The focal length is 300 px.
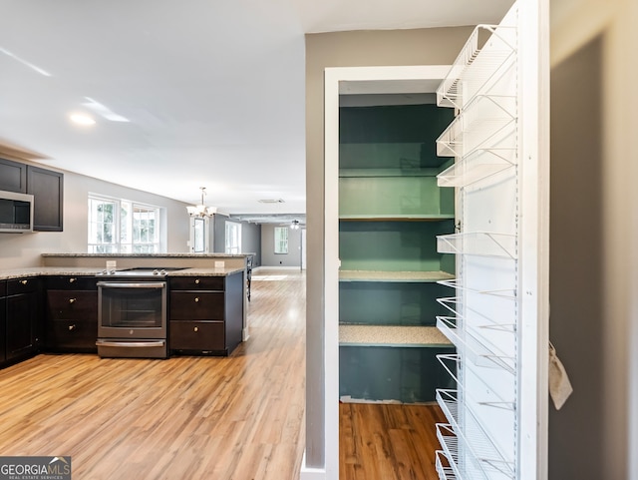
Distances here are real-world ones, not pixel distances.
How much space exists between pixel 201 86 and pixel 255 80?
15.7 inches

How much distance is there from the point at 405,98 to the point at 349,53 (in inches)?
26.4

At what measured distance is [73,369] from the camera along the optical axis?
9.96ft

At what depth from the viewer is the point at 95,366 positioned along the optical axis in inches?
123

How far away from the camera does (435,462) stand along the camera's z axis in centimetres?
174

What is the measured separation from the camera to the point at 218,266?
3.87 meters

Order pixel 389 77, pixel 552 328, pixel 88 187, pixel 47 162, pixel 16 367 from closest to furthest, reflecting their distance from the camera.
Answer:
1. pixel 552 328
2. pixel 389 77
3. pixel 16 367
4. pixel 47 162
5. pixel 88 187

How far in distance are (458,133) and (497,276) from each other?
706mm

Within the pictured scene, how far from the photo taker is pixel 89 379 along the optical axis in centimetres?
282

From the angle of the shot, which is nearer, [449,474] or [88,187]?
[449,474]

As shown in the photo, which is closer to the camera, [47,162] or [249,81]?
[249,81]

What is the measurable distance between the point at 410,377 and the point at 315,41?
90.8 inches

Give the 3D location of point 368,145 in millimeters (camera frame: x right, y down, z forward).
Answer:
(367, -705, 2252)

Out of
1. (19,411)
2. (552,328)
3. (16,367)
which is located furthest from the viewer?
(16,367)

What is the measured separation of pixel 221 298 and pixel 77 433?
5.14ft

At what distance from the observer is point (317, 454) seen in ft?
5.11

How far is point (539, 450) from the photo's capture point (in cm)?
83

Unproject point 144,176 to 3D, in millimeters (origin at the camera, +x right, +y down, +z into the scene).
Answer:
(-2886, -1053, 4992)

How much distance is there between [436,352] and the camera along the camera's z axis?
7.28ft

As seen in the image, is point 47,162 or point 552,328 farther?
point 47,162

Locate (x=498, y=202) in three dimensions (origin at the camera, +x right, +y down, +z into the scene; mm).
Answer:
(653, -137, 1098)

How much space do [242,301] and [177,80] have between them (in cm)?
264

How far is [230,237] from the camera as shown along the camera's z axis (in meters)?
12.3
